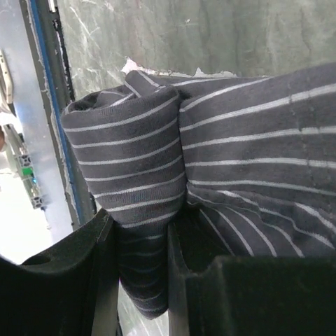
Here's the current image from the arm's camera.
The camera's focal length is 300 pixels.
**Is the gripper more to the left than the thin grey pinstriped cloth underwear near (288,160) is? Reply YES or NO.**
YES

